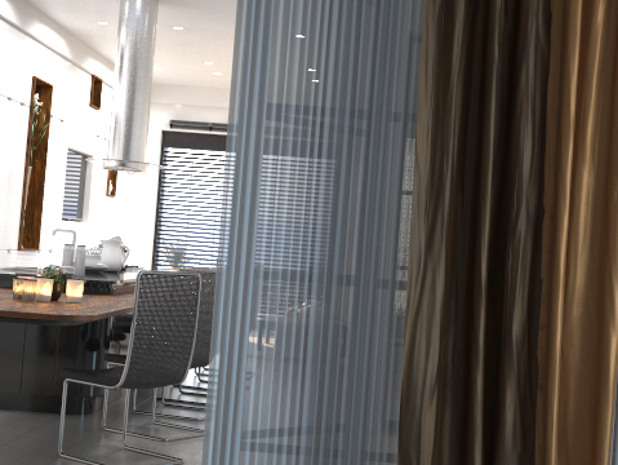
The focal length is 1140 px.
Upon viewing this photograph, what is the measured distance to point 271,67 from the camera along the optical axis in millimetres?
3280

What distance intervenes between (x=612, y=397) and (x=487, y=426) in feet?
1.15

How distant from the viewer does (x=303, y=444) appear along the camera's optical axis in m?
3.22

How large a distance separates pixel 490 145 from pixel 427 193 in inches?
8.6

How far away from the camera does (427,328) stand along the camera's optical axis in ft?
10.1

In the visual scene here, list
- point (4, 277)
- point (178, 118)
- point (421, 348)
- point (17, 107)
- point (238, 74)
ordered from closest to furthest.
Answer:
1. point (421, 348)
2. point (238, 74)
3. point (4, 277)
4. point (17, 107)
5. point (178, 118)

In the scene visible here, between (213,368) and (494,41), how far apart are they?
1209mm

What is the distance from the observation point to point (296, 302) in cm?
323

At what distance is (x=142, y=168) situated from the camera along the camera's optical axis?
10252mm

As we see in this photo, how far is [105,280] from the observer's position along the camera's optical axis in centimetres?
739

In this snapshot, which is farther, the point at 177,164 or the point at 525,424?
the point at 177,164

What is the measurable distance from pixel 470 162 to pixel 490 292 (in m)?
0.37

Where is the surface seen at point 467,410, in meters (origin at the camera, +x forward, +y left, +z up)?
(3.08, -0.43, -0.48)

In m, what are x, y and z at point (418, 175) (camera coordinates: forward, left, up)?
(3.08, -0.30, 0.16)

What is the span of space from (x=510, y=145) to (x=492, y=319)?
0.48 metres

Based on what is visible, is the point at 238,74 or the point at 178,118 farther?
the point at 178,118

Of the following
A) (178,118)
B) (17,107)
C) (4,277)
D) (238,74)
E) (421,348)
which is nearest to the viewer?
(421,348)

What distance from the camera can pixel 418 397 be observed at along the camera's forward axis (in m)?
3.05

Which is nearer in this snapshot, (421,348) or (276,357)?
(421,348)

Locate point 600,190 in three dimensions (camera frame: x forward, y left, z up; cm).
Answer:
(316, -81, 12)

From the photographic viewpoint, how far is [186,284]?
20.0 ft

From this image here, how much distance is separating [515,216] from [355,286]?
49 cm

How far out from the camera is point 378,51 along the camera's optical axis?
3230 millimetres
